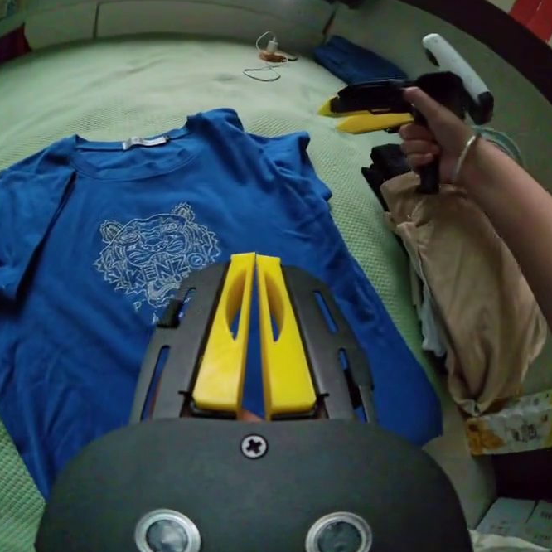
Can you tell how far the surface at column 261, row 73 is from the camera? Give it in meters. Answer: Around 0.875 m.
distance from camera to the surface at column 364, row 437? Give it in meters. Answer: Around 0.050 m.
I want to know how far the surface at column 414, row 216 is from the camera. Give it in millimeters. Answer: Depth: 389 mm.
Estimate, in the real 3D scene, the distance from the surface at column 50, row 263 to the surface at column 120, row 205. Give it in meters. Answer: Best guess: 0.149 m.
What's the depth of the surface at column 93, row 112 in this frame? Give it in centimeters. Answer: The depth is 39.9 cm.
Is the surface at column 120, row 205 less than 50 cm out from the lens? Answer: yes
